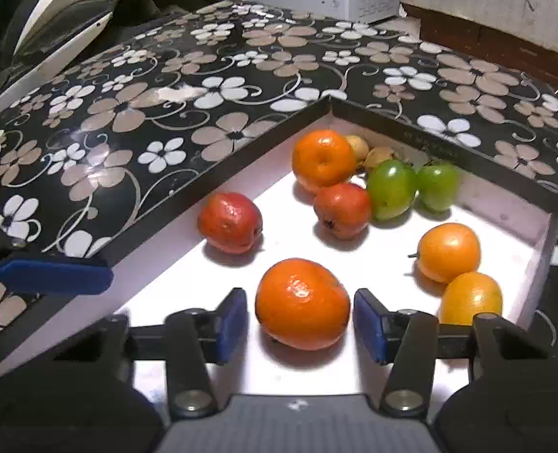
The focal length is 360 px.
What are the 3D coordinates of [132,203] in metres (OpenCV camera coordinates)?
(-0.106, -0.016, 0.246)

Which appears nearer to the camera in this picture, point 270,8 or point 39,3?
point 270,8

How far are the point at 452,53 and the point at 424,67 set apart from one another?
7.6 centimetres

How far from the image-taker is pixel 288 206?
0.744 feet

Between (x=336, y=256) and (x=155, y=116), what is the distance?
0.235 meters

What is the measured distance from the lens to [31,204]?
0.848 feet

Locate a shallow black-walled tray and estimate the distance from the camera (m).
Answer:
(172, 283), 0.195 m

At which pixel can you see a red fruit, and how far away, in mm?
(230, 223), 185 mm

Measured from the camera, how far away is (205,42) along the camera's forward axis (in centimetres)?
45.5

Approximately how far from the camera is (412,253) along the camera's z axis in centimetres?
19.2

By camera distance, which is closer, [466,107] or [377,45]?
[466,107]

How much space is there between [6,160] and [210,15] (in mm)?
431

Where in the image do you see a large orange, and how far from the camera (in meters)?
[303,304], 0.140 meters

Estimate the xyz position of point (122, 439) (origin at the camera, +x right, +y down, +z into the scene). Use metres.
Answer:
(-0.025, 0.033, 0.045)

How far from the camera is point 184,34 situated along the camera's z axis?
49.5 cm

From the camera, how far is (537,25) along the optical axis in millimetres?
1050

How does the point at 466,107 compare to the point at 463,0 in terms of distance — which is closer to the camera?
the point at 466,107

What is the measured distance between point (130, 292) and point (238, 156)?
0.099m

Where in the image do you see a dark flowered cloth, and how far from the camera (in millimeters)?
(157, 104), 343 millimeters

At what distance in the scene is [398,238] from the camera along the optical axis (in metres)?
0.201

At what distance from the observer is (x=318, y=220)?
0.659 feet
